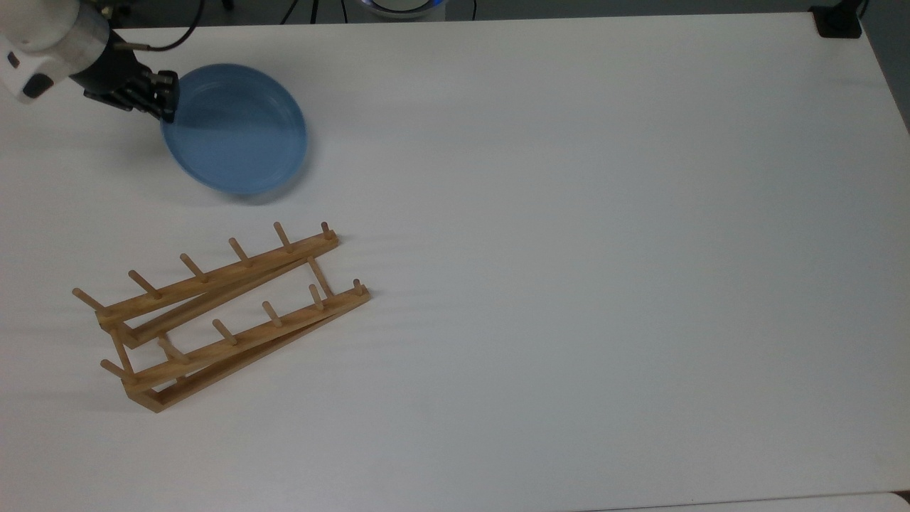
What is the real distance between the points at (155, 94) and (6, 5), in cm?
23.2
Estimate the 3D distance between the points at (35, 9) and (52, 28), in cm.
2.7
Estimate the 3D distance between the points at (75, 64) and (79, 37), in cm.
3.3
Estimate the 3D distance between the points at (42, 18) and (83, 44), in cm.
4.9
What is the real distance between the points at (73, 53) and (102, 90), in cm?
7.6
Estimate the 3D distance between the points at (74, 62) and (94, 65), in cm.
2.9
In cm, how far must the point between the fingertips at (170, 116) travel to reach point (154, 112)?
3.1
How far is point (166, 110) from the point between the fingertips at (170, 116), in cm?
3.4
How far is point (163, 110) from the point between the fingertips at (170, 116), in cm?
4.5
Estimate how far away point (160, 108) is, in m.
0.84
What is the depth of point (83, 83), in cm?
73.6
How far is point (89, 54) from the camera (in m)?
0.69
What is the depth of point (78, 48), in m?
0.68
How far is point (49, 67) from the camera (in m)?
0.68
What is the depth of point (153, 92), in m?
0.82
